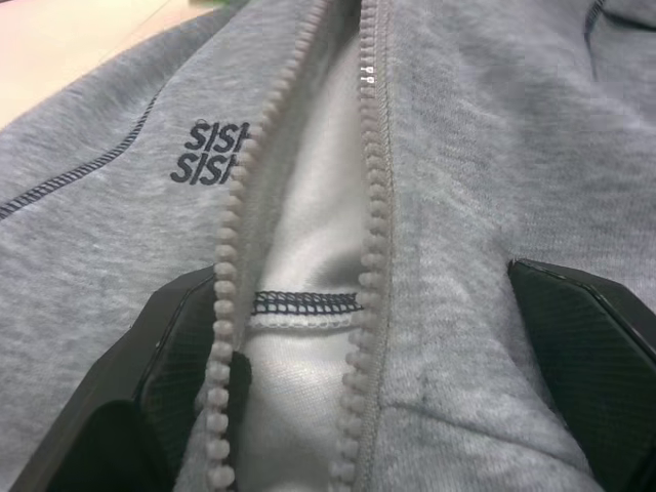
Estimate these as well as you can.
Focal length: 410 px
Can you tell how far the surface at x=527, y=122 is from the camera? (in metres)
0.112 m

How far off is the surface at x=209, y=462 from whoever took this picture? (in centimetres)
6.5 cm

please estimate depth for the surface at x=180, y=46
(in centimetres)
14.7 cm

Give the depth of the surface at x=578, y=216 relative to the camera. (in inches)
4.0 in

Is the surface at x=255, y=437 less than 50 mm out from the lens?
No

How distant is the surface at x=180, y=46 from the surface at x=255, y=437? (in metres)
0.137 m

